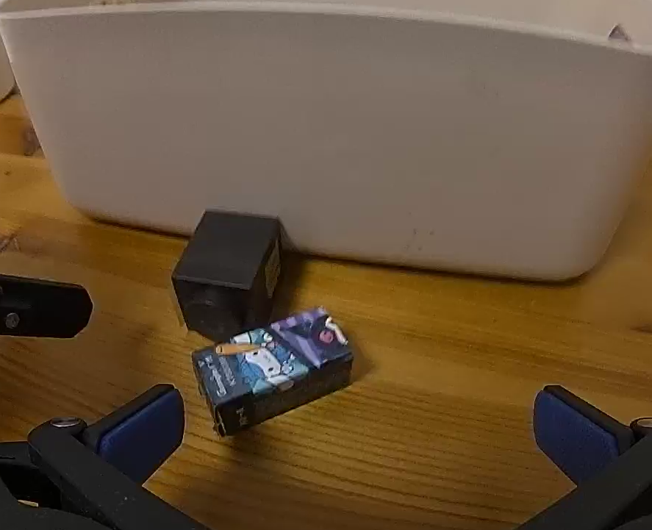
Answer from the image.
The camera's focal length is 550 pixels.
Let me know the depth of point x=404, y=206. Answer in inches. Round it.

around 8 inches

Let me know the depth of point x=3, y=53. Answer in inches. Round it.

around 15 inches

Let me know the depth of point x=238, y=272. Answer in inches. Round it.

around 8 inches

